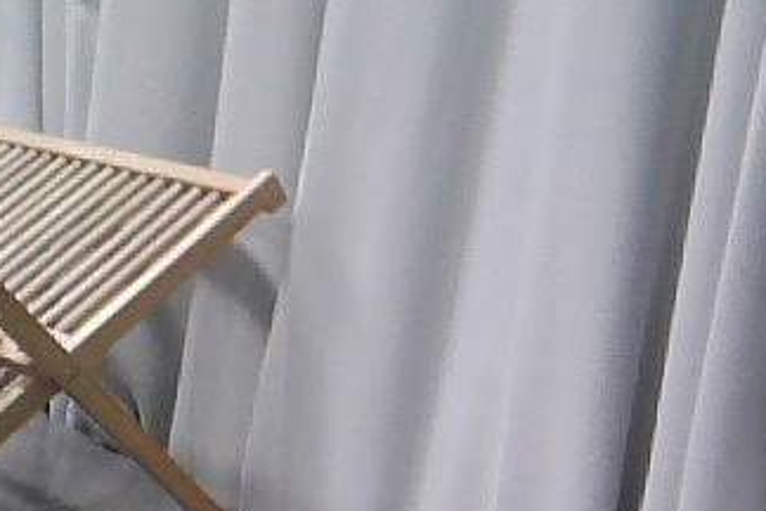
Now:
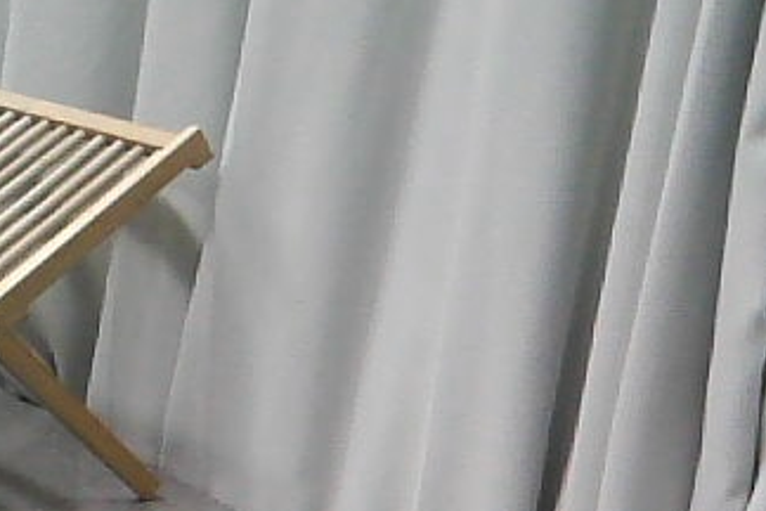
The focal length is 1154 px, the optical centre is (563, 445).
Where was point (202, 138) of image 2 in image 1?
[276, 182]
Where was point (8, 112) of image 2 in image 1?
[92, 164]
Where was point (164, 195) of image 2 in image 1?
[240, 240]
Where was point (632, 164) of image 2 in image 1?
[700, 188]
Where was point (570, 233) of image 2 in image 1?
[640, 261]
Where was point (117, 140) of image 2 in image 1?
[194, 187]
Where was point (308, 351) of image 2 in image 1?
[381, 390]
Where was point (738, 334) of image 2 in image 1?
out of view
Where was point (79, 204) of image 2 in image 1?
[157, 252]
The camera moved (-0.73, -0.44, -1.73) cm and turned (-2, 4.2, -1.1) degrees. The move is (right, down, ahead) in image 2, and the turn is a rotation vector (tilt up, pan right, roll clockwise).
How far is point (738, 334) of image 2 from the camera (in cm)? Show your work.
In image 1: out of view, so can't triangulate
Depth by eye ≈ 60.0 cm
